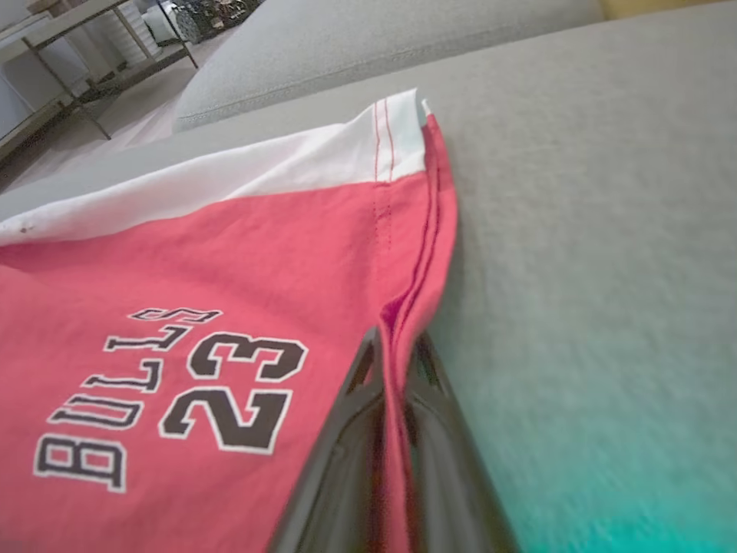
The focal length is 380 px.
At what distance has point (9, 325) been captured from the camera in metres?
0.139

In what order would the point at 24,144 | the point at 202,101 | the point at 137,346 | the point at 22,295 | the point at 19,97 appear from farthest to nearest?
the point at 24,144, the point at 19,97, the point at 202,101, the point at 22,295, the point at 137,346

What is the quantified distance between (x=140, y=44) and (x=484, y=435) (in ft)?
11.541

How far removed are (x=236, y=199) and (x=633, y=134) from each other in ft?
0.502

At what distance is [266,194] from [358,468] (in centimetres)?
12.2

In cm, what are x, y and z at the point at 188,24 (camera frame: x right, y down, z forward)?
(-122.9, -171.8, 275.0)

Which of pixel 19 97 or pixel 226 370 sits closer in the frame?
pixel 226 370

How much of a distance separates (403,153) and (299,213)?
4.4 cm

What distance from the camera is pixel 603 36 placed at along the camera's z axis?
20.5cm

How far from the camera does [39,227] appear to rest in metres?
0.188

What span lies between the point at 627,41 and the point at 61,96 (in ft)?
9.586

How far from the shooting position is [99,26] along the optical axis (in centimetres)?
271.5

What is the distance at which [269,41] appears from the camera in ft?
1.671

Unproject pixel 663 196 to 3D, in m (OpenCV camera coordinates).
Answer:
(0.088, -0.024, 0.109)

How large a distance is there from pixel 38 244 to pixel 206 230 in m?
0.101

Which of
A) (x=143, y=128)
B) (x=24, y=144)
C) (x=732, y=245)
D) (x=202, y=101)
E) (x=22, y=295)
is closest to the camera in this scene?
(x=732, y=245)

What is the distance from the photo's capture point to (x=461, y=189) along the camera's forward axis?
139mm

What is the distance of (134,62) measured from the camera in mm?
2876

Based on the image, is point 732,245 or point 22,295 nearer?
point 732,245

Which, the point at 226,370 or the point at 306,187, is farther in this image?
the point at 306,187

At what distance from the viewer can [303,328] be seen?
114 millimetres

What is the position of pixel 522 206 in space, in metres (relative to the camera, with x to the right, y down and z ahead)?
(0.051, -0.023, 0.124)

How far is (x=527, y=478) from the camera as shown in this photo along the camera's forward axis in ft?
0.241
